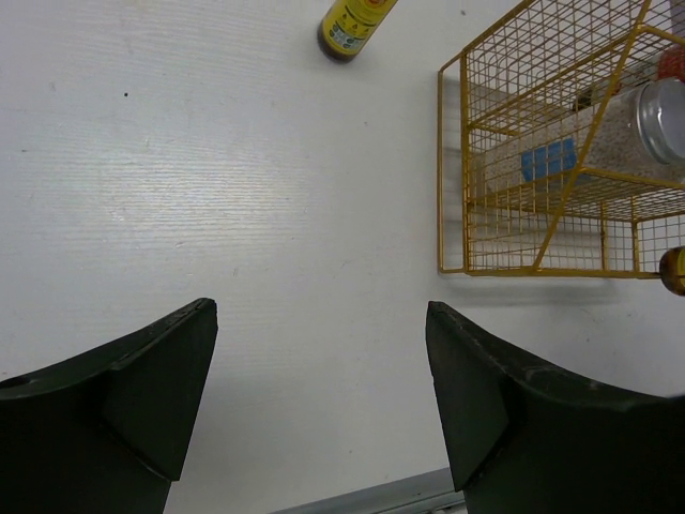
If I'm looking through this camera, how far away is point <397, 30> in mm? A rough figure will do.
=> I'd estimate 424 mm.
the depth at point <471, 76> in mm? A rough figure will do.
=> 449 mm, roughly.
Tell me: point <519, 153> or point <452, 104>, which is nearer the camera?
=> Point <519, 153> is closer to the camera.
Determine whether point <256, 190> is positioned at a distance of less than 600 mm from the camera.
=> Yes
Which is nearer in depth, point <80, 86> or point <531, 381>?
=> Point <531, 381> is closest.
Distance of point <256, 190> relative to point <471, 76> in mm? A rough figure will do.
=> Straight line: 270 mm.
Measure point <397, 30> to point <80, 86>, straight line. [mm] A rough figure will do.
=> Estimated: 296 mm.
